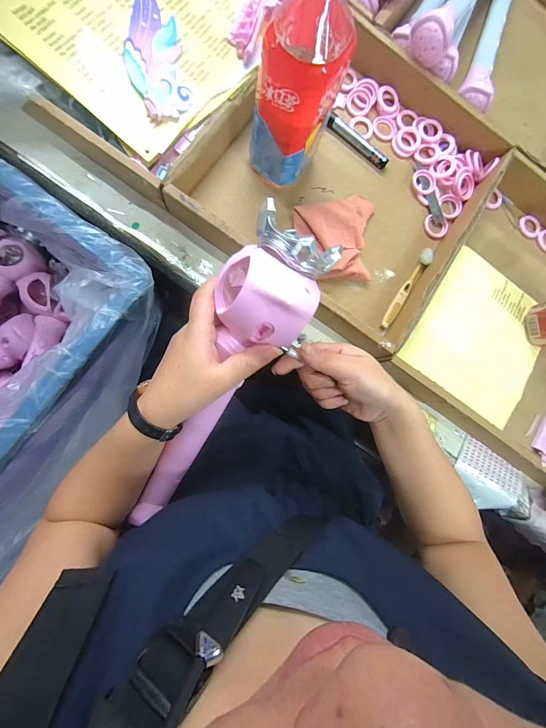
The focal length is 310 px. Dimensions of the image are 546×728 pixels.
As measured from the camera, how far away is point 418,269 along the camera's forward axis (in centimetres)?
46.0

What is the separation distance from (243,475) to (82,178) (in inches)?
17.11

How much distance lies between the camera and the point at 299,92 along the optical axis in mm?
304

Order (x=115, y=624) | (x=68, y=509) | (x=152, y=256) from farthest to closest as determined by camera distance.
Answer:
(x=152, y=256)
(x=68, y=509)
(x=115, y=624)

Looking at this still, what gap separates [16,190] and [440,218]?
0.568 meters

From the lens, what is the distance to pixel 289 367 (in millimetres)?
321

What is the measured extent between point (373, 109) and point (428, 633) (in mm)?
628

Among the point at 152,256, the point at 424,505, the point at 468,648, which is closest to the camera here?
the point at 468,648

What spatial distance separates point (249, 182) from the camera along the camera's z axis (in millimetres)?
441

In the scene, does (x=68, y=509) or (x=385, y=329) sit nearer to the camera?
(x=68, y=509)

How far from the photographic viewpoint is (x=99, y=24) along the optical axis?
0.361m

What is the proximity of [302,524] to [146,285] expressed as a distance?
0.323 meters

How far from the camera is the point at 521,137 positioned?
50.2cm

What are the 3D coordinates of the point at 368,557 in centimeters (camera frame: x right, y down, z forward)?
(8.0, 16.2, 26.2)

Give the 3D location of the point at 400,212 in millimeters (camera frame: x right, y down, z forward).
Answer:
(190, -227, 467)

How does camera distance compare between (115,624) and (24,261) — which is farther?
(24,261)

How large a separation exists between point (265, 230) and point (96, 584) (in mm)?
266

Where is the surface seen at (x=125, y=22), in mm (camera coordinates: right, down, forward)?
(-175, -406, 371)

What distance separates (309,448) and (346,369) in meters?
0.196

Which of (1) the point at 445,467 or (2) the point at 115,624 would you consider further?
(1) the point at 445,467

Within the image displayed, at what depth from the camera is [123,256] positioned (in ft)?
1.274

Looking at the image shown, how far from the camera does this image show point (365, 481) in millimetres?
488

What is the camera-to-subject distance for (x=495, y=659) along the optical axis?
0.192 metres
